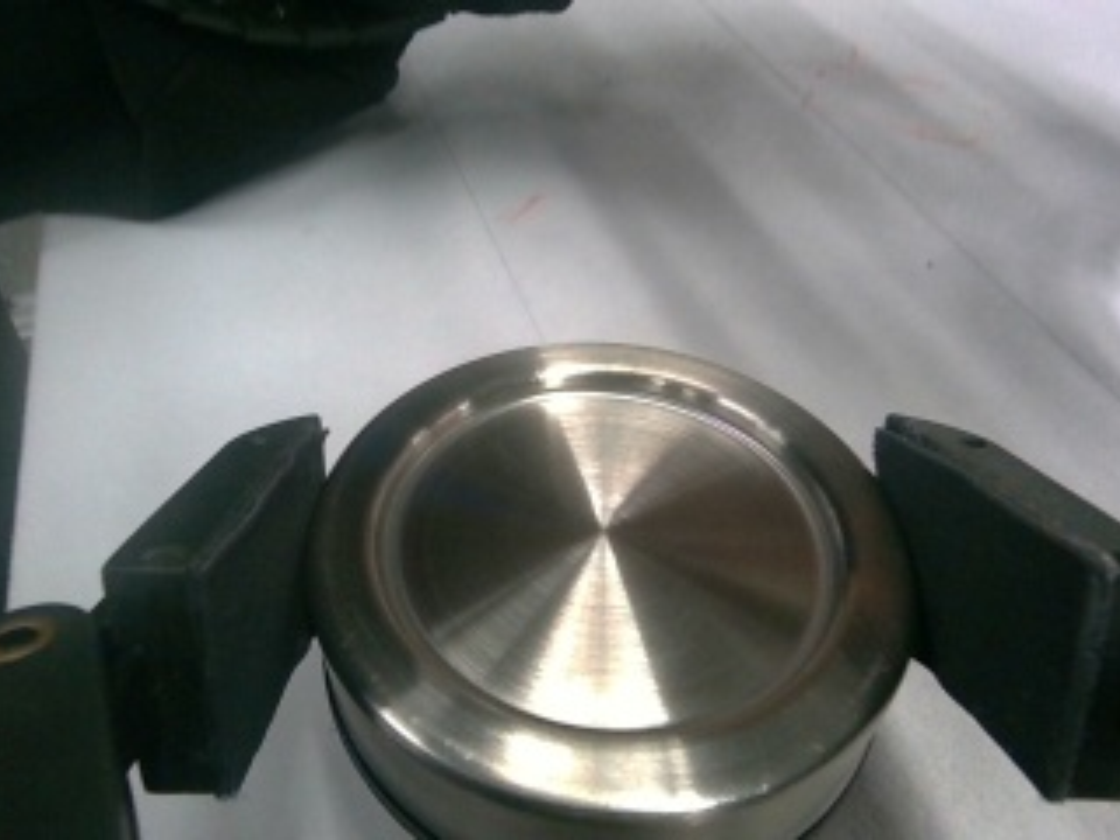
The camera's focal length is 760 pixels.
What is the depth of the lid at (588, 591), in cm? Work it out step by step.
Physical size ≈ 6.3 cm
Endpoints: (313, 591), (904, 591)
Size in the image = 904 − 313 = 591 px
Distance = focal length × physical size / size in the image = 760 × 6.3 / 591 = 8.1 cm
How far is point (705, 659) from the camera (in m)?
0.075
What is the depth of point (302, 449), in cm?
8.6
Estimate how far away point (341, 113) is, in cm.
19.6
